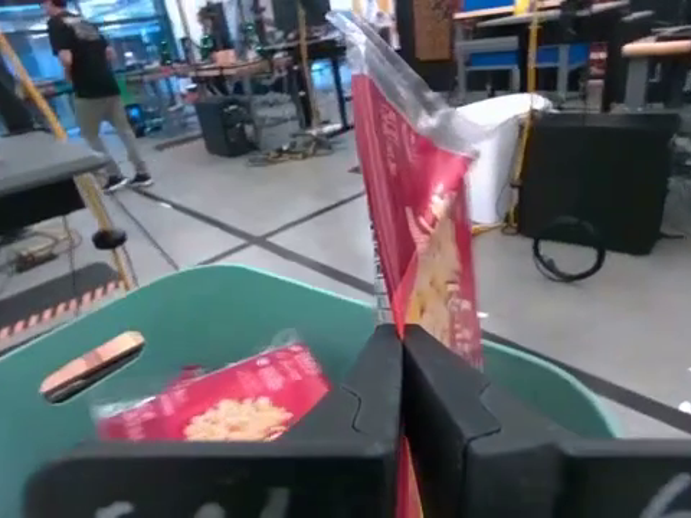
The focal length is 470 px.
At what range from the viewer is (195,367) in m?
0.307

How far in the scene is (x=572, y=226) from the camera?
1950 millimetres

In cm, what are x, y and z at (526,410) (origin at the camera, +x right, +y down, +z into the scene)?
(2.5, 2.1, 6.4)

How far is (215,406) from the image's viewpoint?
0.179m

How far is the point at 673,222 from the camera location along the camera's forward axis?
209.4 centimetres

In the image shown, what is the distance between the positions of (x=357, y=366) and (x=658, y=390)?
154.1 centimetres

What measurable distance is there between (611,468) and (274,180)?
12.208ft

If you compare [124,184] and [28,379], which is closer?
[28,379]

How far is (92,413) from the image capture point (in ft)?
0.861

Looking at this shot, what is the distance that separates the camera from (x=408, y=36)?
17.227 ft

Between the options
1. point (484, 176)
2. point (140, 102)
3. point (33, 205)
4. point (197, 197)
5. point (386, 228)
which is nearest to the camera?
point (386, 228)

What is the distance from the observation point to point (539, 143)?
1.861 m

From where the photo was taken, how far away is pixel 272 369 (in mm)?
193

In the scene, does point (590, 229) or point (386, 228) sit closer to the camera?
point (386, 228)

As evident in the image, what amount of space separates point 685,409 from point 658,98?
1.406 meters

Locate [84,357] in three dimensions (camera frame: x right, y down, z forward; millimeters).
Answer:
(-147, 56, 265)

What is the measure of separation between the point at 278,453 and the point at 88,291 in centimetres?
282.0
